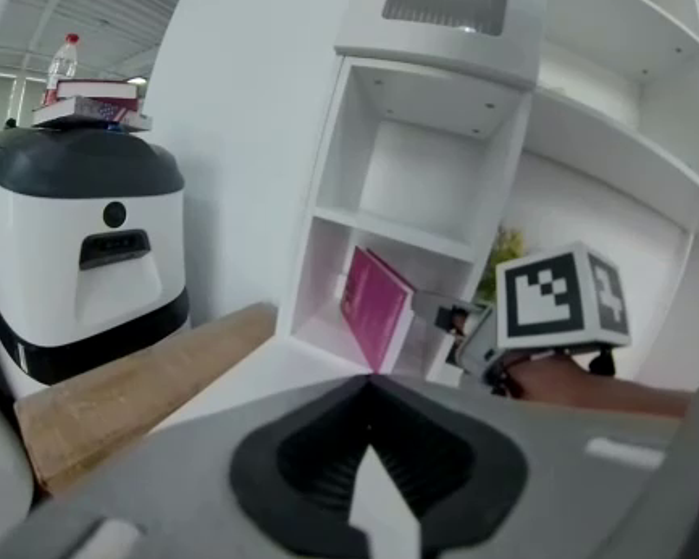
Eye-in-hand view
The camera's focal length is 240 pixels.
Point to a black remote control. Not in frame.
